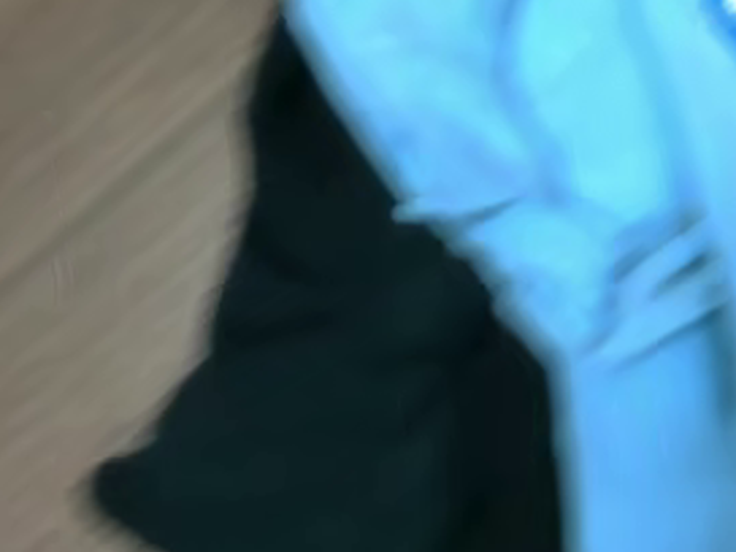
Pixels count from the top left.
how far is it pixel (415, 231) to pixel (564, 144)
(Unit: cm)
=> 5.4 centimetres.
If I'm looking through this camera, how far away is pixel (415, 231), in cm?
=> 28.0 centimetres.
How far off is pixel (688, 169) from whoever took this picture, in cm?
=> 25.1 centimetres.
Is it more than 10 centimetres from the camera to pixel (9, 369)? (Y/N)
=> Y.
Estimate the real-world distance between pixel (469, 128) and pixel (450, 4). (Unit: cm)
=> 4.0 centimetres.
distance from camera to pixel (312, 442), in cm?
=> 29.1 centimetres.
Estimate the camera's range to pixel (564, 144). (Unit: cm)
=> 26.2 centimetres.
